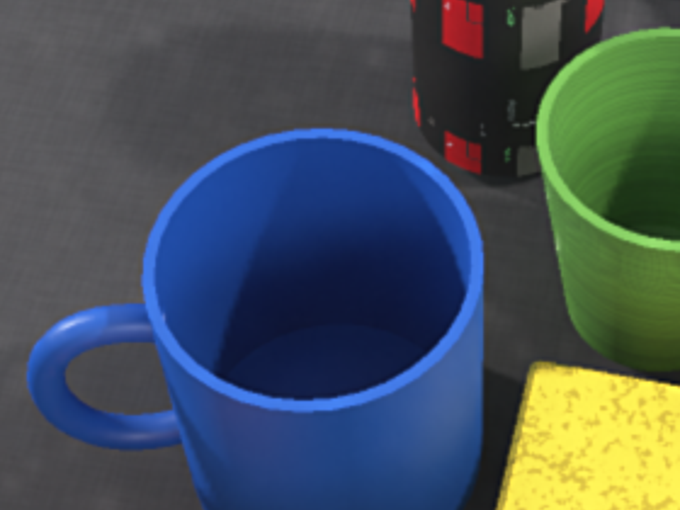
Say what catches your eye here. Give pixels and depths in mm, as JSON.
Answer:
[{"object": "cup", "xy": [671, 176], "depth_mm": 549}]

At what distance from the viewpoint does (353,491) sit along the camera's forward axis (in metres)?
0.465

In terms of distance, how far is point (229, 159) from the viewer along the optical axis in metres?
0.474

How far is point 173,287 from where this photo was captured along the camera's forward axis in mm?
480

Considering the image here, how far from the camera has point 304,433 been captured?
43.8 cm

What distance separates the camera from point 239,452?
457mm

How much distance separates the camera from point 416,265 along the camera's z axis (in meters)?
0.509

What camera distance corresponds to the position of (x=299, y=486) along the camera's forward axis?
1.516 ft
